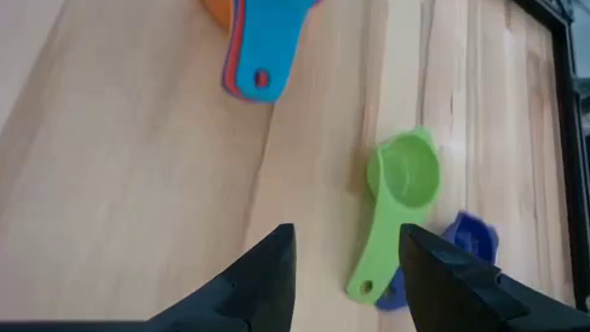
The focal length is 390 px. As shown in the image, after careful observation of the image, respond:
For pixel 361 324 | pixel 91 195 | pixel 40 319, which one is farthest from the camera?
pixel 361 324

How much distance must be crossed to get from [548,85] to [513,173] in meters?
0.176

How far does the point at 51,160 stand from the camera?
212 millimetres

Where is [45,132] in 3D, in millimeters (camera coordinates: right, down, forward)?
(-132, -18, 215)

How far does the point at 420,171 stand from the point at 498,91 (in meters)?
0.206

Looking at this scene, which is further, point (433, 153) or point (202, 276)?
point (433, 153)

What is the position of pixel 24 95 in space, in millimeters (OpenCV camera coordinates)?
(-142, -37, 214)

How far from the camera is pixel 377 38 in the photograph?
1.184 ft

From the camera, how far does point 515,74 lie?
1.533ft

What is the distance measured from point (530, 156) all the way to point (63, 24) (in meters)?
0.460

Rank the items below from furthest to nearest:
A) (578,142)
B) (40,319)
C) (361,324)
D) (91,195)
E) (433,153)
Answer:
1. (578,142)
2. (433,153)
3. (361,324)
4. (91,195)
5. (40,319)

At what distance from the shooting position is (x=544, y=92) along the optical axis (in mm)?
492

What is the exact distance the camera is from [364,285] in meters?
0.284

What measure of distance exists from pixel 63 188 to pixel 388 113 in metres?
0.249

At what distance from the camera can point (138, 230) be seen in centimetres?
22.4

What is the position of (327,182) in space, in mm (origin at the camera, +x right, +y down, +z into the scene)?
(25, 12, 294)

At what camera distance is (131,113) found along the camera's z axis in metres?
0.238

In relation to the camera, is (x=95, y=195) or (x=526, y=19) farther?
(x=526, y=19)

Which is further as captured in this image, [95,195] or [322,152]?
[322,152]

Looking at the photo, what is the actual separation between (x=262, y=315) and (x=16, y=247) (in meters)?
0.186

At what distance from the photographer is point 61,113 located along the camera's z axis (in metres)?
0.220

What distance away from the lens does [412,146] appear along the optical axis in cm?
30.5

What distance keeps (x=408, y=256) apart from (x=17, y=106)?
0.214 m
